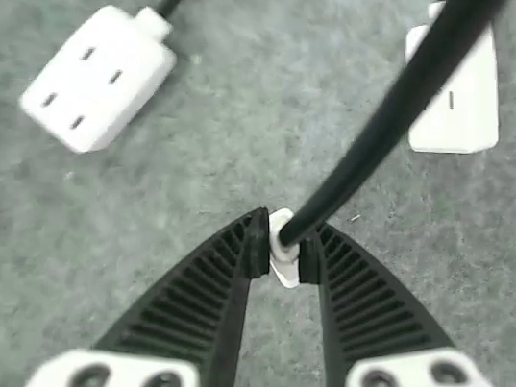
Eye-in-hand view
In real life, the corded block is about 6.0 cm long.
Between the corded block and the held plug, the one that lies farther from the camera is the corded block.
